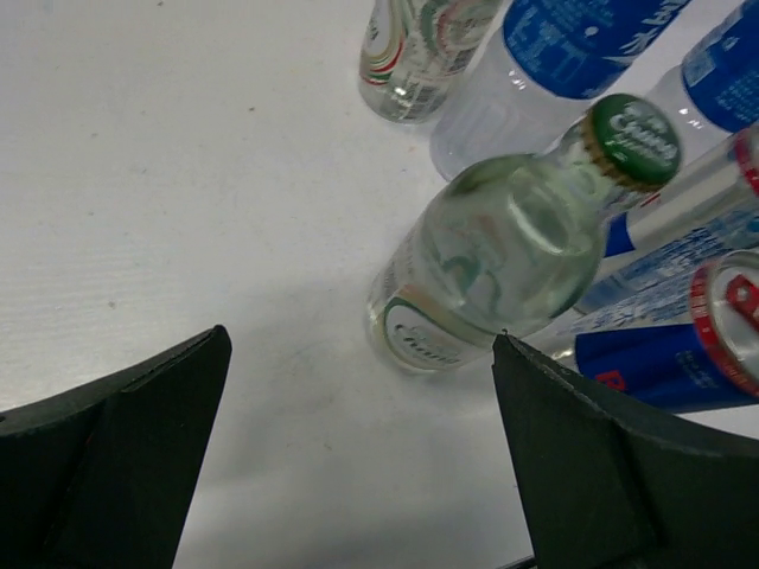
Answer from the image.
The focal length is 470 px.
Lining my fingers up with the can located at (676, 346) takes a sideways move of 11 centimeters to the right.
